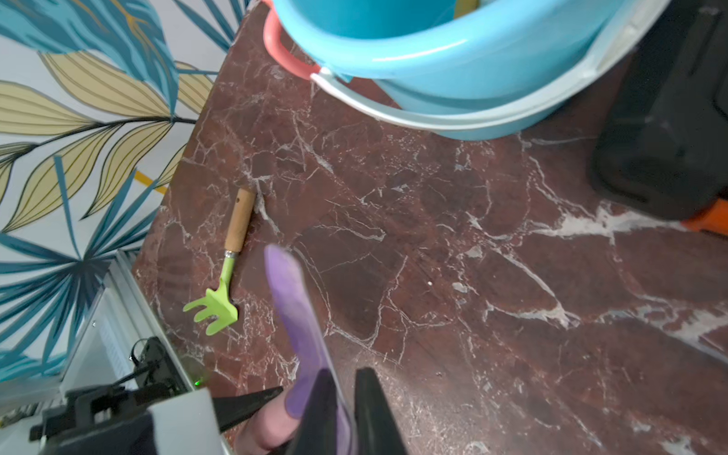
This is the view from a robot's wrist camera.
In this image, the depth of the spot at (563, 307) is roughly 24.2 centimetres.
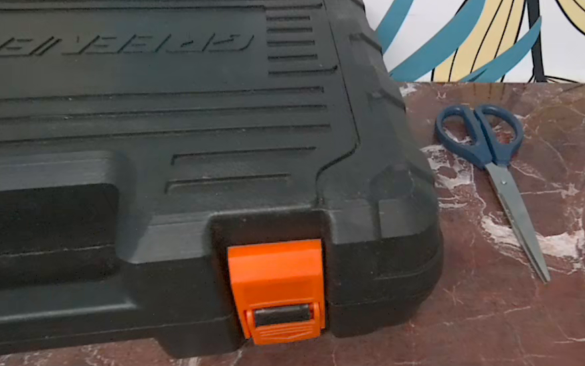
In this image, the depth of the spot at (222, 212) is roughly 17.8 centimetres.
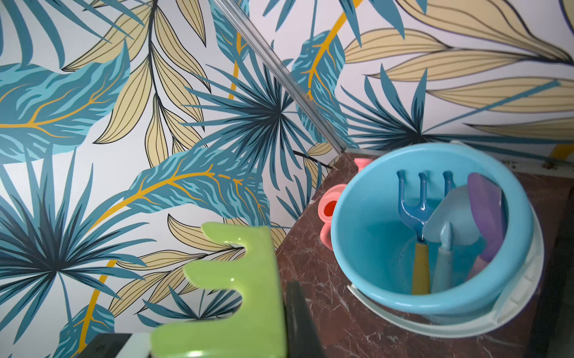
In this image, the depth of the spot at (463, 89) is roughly 34.6 centimetres.
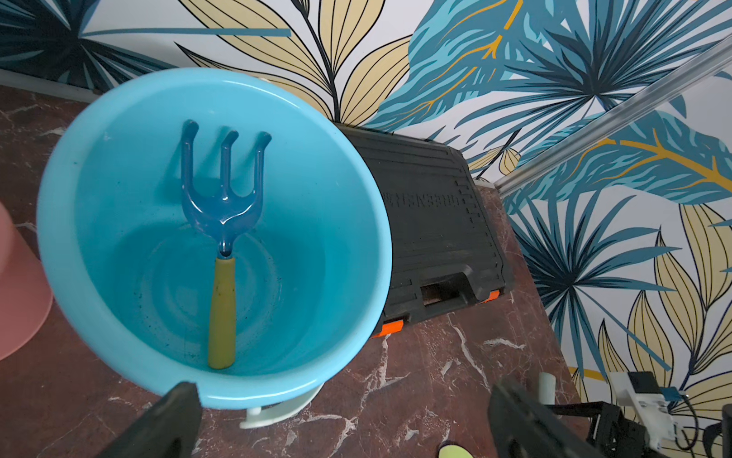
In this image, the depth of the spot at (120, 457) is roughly 6.2 centimetres.
